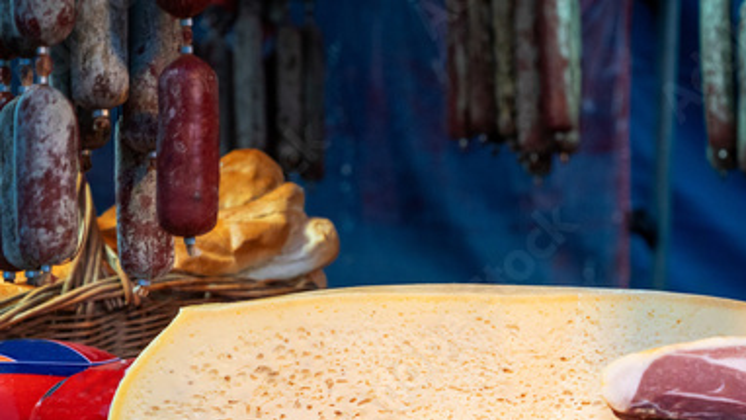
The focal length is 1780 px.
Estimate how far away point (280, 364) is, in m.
1.41
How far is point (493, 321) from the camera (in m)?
1.41
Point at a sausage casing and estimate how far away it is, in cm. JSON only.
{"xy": [188, 147], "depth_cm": 161.7}
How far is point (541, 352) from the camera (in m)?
1.40
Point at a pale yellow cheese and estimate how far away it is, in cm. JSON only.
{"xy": [397, 397], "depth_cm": 140.8}
